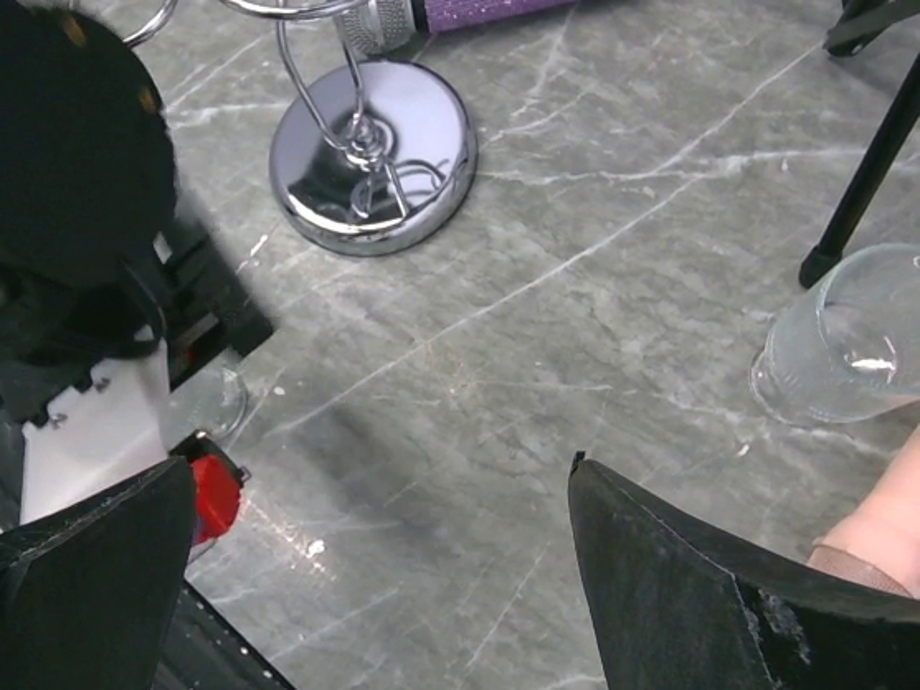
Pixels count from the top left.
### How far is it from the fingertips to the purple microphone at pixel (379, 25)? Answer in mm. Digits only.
404

